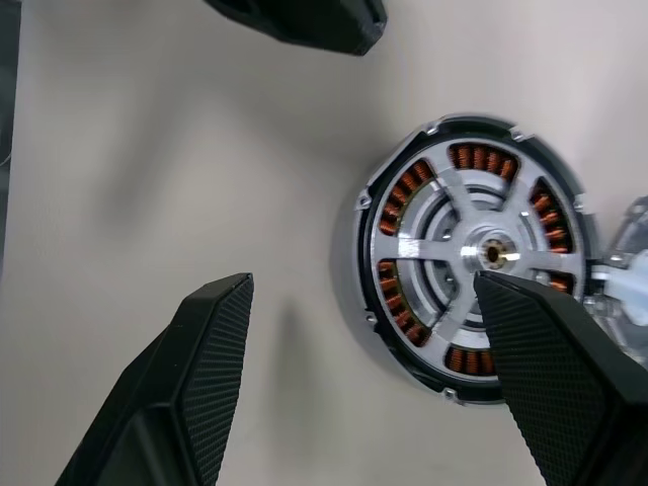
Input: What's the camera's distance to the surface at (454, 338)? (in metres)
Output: roughly 0.125 metres
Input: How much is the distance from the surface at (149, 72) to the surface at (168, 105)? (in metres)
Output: roughly 0.013 metres
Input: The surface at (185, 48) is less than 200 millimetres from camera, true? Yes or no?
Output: yes
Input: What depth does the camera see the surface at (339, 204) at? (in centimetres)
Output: roughly 14.3 centimetres
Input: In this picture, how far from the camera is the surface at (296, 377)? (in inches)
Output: roughly 5.1 inches
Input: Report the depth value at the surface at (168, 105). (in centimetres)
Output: roughly 13.1 centimetres
